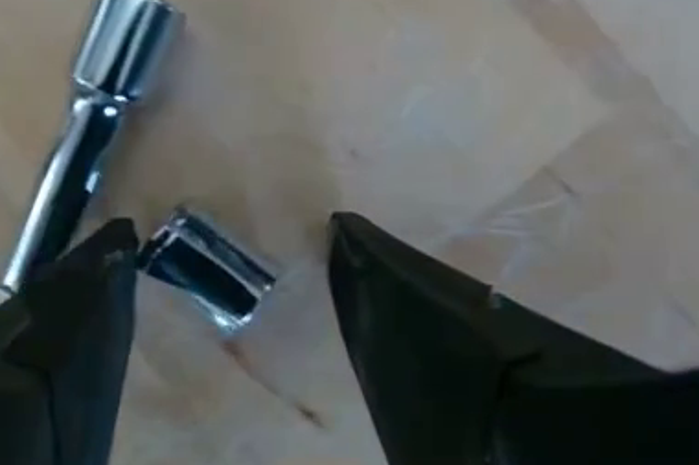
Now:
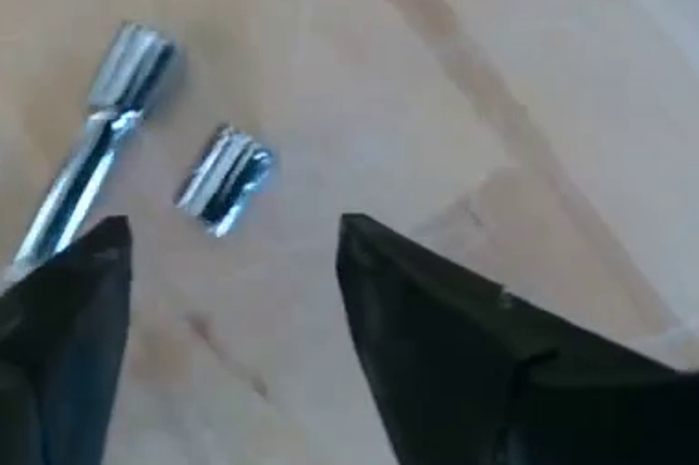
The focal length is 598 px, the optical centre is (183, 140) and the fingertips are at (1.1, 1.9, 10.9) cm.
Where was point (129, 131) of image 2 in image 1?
[125, 118]
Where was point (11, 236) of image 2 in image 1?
out of view
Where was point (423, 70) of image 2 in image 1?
[487, 7]
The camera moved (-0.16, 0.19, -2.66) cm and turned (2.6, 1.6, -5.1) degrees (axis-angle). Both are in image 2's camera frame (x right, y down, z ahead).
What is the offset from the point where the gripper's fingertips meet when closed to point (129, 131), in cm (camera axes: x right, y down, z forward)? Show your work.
In image 1: (125, 118)
Lens distortion: small
With the camera's turn undone = (125, 118) rotated by (-2.6, -1.6, 5.1) degrees = (109, 139)
Parallax in x = 109 - 129 = -20 px
Pixels from centre = 109 - 183 = -74 px
Depth = (focal length * move right - pixels from centre * move ahead) / parallax = (598 * (-0.16) - (-74) * (-2.66)) / (-20) = (-95.68 - 196.84) / (-20) = -292.52 / (-20) = 14.6 cm
Right of the camera = (x - centre x) * depth / focal length = (129 - 183) * 14.6 / 598 = -1.3 cm
Down from the camera = (y - centre y) * depth / focal length = (131 - 140) * 14.6 / 598 = -0.2 cm
From the fingertips = (right, down, depth) - fingertips = (-1.3, -0.2, 14.6) - (1.1, 1.9, 10.9) = (-2.4, -2.1, 3.7) cm
Would closing now pinch that exact spot? no
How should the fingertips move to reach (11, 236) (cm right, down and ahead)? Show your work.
In image 1: out of view, so can't triangulate
Estimated depth ≈ 14.4 cm
Right of the camera = (x - centre x) * depth / focal length = (11 - 183) * 14.4 / 598 = -4.1 cm
Down from the camera = (y - centre y) * depth / focal length = (236 - 140) * 14.4 / 598 = 2.3 cm
From the fingertips = (right, down, depth) - fingertips = (-4.1, 2.3, 14.4) - (1.1, 1.9, 10.9) = (-5.2, 0.4, 3.5) cm
Would closing now pinch that exact spot? no
